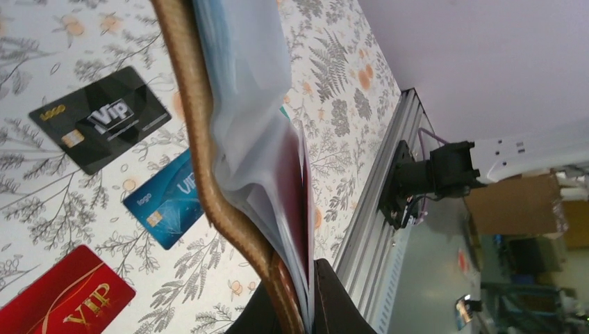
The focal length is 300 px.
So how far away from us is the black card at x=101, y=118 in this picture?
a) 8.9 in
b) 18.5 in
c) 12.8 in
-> a
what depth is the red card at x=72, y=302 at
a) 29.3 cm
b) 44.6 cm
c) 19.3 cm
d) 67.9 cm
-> c
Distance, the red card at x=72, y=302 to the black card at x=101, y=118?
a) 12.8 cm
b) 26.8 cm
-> a
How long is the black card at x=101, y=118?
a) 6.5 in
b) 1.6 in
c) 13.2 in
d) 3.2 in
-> d
